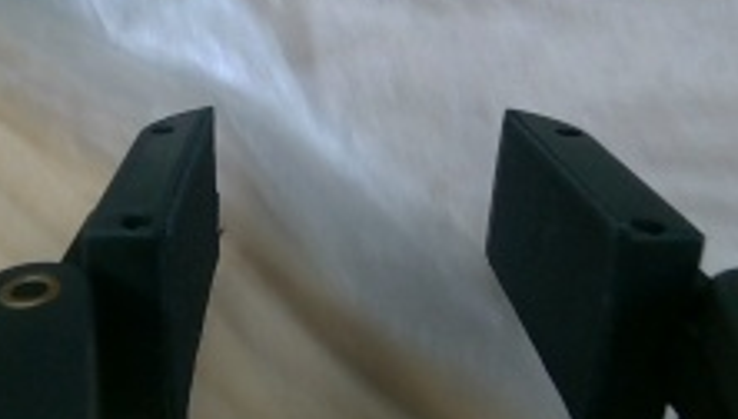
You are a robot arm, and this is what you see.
Tell me if point (x=736, y=344) is farther away than point (x=373, y=44).
Options: Yes | No
No
With point (x=576, y=234) as zero, what's the depth of point (x=344, y=201)?
Options: 1.6 inches | 1.0 inches | 2.5 inches
1.6 inches
I'm trying to figure out if point (x=706, y=380) or point (x=290, y=128) is closer to the camera. Which?
Options: point (x=706, y=380) | point (x=290, y=128)
point (x=706, y=380)
How far away does point (x=267, y=251) sit from the point where this was shot?
Options: 6.4 inches | 9.0 inches | 4.6 inches
4.6 inches
